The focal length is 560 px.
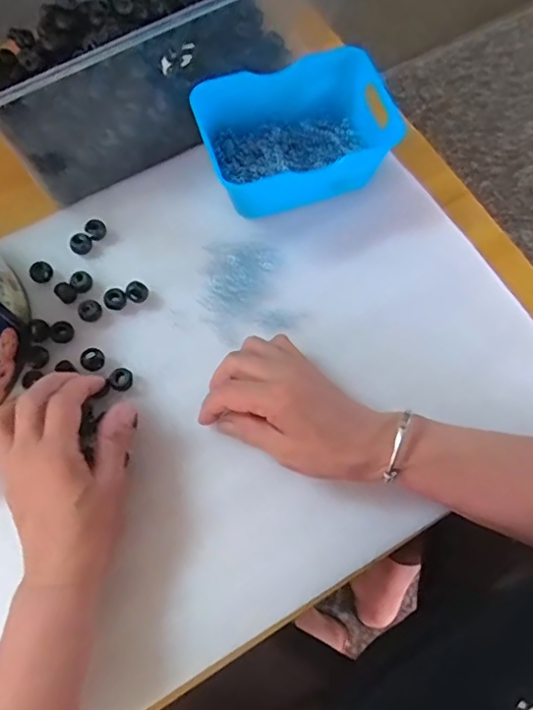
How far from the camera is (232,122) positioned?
46.9 centimetres

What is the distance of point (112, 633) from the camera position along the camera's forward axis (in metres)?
0.37

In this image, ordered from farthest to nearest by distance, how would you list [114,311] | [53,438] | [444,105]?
[444,105] → [114,311] → [53,438]

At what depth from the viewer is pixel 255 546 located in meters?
0.40

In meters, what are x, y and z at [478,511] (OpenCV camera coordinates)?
(0.141, 0.104, 0.369)

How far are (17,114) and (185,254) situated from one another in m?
0.20

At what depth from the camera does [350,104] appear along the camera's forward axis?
481 millimetres

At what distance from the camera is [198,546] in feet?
1.31

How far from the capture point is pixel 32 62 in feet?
1.60

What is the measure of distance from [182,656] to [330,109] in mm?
448

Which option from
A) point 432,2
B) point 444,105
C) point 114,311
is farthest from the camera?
point 432,2

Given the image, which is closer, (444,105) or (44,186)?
(44,186)

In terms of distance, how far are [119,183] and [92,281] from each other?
0.335 feet

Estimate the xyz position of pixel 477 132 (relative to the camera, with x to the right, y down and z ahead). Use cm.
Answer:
(41.3, -43.6, 108.6)

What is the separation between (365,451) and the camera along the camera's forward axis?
1.183ft

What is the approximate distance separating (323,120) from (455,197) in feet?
0.46

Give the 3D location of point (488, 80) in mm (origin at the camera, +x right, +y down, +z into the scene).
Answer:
(475, -589, 1189)

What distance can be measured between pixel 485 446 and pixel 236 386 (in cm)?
17.6

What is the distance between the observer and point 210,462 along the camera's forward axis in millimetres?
408

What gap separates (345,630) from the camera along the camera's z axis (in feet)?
2.68

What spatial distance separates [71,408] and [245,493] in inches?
5.39

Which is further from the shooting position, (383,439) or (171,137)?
(171,137)

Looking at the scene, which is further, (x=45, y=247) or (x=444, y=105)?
(x=444, y=105)
